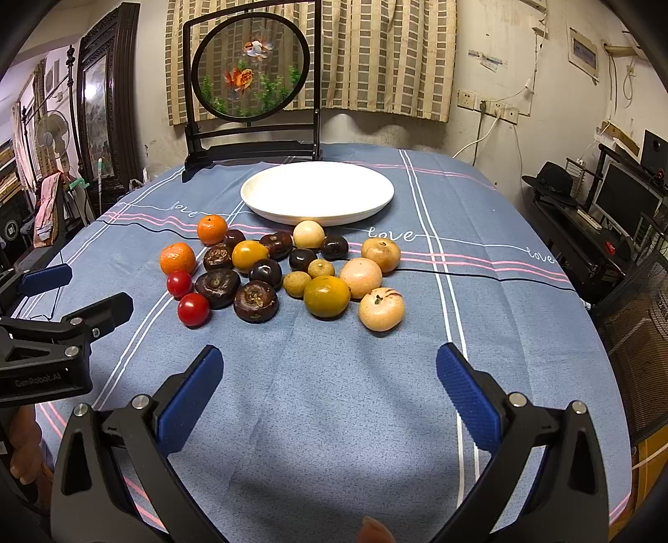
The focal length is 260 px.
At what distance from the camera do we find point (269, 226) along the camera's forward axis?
1.190 ft

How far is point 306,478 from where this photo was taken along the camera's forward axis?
0.408ft

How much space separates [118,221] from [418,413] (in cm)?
58.6

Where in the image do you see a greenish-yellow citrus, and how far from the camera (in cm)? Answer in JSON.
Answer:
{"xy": [327, 297], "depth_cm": 22.3}

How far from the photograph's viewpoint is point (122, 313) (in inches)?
4.48

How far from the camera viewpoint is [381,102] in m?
0.934

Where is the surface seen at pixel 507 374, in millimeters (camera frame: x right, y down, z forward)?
(155, 90, 173)

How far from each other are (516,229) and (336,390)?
40.4cm

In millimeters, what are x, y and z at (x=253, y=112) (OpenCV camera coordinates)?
(-189, -389, 516)

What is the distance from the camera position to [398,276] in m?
0.279

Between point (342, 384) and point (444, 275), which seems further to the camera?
point (444, 275)

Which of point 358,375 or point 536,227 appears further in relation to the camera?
point 536,227

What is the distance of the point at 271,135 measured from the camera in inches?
45.31

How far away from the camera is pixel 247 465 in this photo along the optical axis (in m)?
0.128

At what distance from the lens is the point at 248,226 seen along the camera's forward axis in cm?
36.2

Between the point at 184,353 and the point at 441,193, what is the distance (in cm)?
47.9

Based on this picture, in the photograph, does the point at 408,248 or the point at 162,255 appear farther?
the point at 408,248

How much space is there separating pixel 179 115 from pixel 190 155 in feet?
2.886
